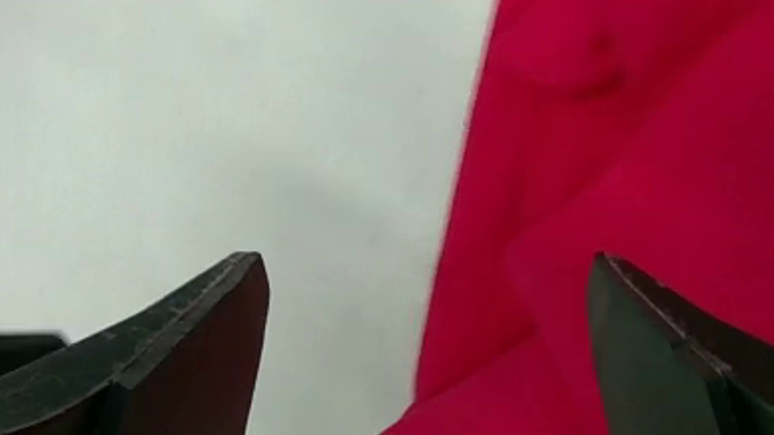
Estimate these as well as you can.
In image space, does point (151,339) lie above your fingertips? No.
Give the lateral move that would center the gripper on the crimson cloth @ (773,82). Right by 11.4 cm.
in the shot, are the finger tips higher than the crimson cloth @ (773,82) No.
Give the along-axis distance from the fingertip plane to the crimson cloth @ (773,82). Roughly 10.5 cm.
